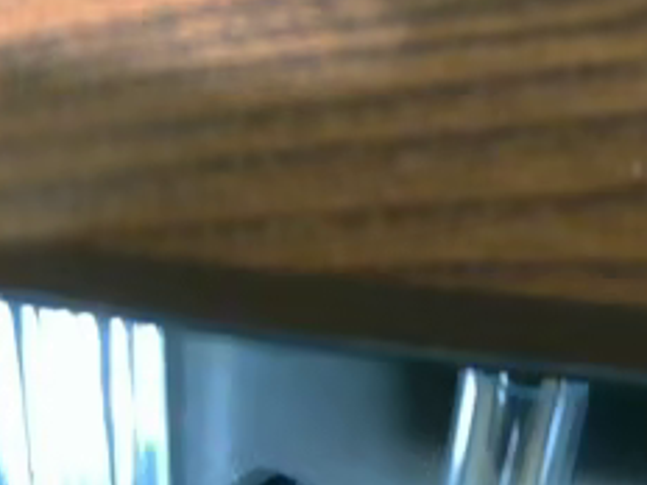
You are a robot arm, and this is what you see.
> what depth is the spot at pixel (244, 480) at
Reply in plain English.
Depth: 14.8cm.
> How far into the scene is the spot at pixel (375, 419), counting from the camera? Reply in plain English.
It's 13.6cm away.
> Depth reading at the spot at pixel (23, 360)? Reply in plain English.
Its depth is about 15.6cm.
